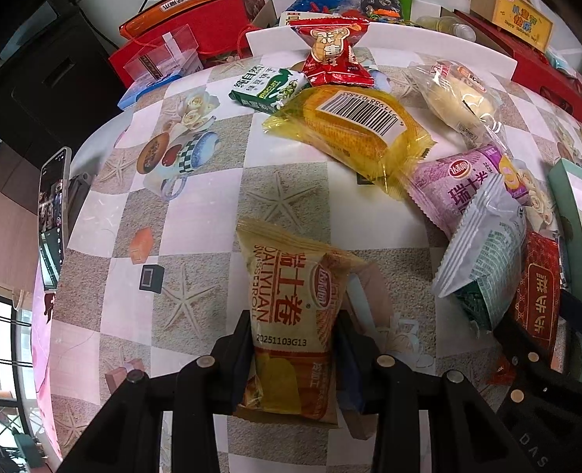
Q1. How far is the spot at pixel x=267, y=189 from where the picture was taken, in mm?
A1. 163 mm

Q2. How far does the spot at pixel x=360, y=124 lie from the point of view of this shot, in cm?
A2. 11.4 cm

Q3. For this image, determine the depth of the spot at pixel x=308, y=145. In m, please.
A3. 0.172 m

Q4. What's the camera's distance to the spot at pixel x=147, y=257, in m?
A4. 0.161 m

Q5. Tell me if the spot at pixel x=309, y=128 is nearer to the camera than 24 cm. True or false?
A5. True

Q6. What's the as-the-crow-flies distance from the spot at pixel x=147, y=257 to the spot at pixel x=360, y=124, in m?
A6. 0.171 m

